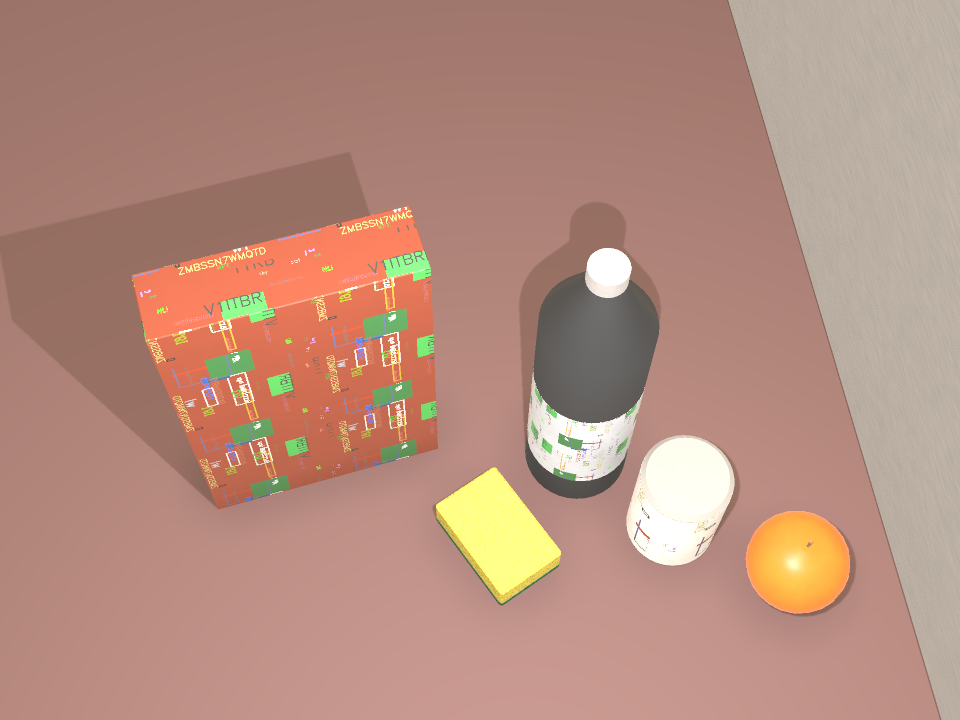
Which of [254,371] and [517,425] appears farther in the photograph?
[517,425]

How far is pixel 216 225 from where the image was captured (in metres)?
1.302

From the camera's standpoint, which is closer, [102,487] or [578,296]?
[578,296]

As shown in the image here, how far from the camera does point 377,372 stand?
103.7cm

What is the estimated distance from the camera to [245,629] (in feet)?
3.681

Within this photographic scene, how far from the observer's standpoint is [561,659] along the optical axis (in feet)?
3.654

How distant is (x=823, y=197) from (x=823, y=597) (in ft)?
3.100

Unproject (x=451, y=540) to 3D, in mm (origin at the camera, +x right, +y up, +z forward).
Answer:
(-24, -153, 1158)

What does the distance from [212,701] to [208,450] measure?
0.205 metres

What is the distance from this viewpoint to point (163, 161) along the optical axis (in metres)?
1.336

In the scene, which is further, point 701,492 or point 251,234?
point 251,234

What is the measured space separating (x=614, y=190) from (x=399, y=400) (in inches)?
14.30

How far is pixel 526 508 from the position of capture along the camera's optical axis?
113.9 centimetres

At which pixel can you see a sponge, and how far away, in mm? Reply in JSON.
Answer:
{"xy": [498, 536], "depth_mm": 1127}

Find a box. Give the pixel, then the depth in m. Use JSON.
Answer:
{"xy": [298, 354], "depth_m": 0.976}

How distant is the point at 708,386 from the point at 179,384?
49.5 cm

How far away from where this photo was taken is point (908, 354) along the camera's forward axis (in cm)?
167.2

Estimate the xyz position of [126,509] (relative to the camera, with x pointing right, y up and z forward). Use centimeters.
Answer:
(-30.2, -12.8, 116.9)

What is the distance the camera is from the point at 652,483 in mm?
1067
